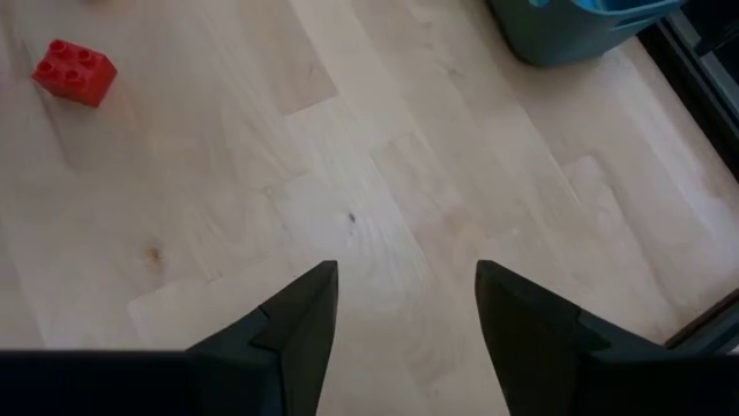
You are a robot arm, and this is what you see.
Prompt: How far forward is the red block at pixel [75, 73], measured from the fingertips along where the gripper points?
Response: 6.4 inches.

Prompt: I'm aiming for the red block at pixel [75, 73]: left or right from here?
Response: Left.

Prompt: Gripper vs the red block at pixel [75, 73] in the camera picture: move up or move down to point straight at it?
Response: Up.

